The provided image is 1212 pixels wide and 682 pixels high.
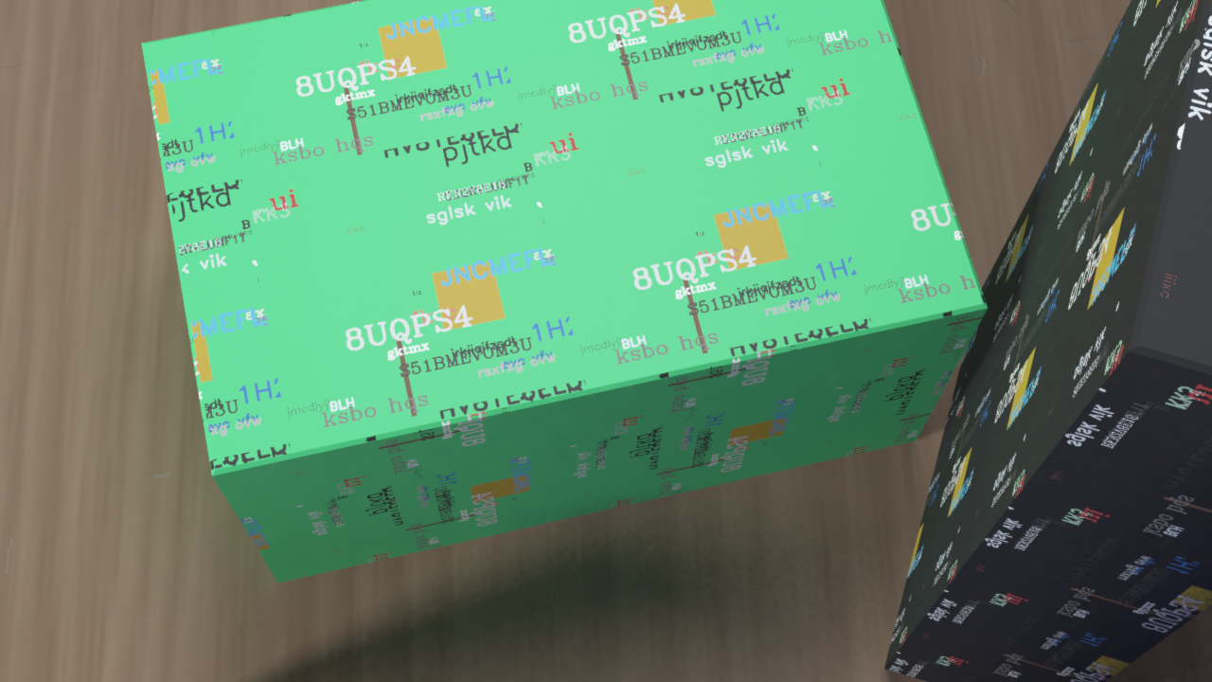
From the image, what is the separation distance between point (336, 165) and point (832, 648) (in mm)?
156

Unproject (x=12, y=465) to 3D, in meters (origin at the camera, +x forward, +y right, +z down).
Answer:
(0.424, -0.139, 0.029)

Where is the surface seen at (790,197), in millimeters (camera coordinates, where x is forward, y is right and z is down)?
(361, 37, -29)

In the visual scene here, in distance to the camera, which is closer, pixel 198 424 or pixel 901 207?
pixel 901 207

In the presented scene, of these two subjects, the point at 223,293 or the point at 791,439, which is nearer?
the point at 223,293

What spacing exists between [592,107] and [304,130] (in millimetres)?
58

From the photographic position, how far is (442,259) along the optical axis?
1.164 feet

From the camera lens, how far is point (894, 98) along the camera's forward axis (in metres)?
0.37

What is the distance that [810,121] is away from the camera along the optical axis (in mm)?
367

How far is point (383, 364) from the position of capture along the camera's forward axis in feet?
1.14

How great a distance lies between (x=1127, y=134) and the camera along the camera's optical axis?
0.917 ft

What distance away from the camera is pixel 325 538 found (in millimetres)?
390

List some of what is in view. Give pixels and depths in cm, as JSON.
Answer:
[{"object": "box", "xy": [547, 258], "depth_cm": 35.5}]

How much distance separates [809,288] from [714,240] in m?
0.02

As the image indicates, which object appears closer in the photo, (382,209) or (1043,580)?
(1043,580)

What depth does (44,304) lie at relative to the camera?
1.440 ft

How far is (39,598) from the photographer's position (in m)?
0.41

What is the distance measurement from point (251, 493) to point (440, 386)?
4.4cm
